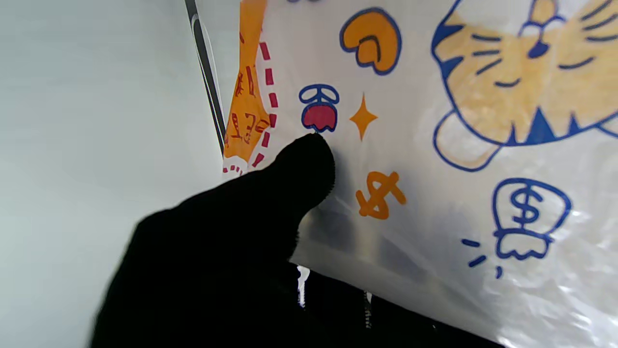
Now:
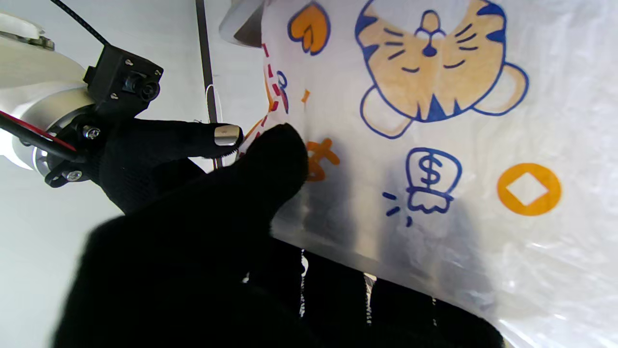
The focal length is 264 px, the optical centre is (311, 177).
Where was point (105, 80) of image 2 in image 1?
out of view
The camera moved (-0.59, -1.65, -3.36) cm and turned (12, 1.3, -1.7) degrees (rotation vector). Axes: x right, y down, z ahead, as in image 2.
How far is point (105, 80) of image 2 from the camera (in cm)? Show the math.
Match in image 1: out of view, so can't triangulate
Depth ≈ 18.8 cm
